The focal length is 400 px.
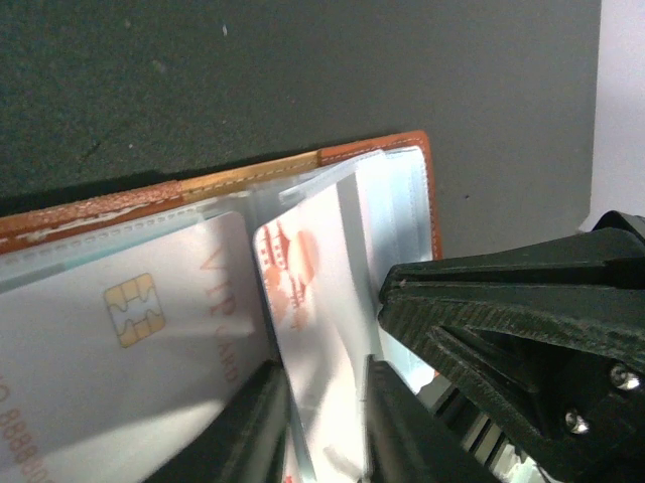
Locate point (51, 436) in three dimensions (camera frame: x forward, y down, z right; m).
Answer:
(0.061, 0.030, -0.043)

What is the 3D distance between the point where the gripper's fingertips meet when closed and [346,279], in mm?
30

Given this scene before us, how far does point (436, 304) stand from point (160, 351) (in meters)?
0.072

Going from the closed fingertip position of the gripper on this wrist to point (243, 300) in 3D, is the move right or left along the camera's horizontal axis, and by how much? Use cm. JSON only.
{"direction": "left", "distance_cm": 1.8}

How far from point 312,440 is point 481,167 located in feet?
0.533

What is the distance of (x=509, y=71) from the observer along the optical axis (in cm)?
23.0

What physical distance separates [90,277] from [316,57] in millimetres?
82

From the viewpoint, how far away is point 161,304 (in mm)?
73

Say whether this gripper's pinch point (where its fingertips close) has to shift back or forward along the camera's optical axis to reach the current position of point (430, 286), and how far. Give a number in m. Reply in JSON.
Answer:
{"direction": "forward", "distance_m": 0.021}

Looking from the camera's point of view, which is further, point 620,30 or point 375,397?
point 620,30

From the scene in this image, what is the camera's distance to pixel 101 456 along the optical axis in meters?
0.067

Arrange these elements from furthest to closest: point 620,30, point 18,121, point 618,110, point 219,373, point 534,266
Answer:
1. point 618,110
2. point 620,30
3. point 534,266
4. point 219,373
5. point 18,121

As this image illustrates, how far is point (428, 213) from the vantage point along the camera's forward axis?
15.2 centimetres

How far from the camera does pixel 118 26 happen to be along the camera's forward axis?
0.234 feet

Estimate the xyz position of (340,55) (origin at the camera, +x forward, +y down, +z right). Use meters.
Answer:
(0.117, -0.056, 0.005)

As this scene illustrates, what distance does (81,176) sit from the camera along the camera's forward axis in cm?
6.9

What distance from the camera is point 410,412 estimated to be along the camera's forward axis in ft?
0.216

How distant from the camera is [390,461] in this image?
0.066m

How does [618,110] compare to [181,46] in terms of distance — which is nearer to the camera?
[181,46]

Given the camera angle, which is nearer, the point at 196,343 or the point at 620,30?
the point at 196,343

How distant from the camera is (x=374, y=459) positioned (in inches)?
3.28

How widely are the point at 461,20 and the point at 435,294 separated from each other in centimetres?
13.6

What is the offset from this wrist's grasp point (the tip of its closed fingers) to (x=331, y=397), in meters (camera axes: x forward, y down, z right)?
(0.015, 0.010, 0.002)

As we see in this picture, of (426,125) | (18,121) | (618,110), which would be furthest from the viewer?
(618,110)

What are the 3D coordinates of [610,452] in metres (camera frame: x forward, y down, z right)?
(0.106, 0.056, 0.078)

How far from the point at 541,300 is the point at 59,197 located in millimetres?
111
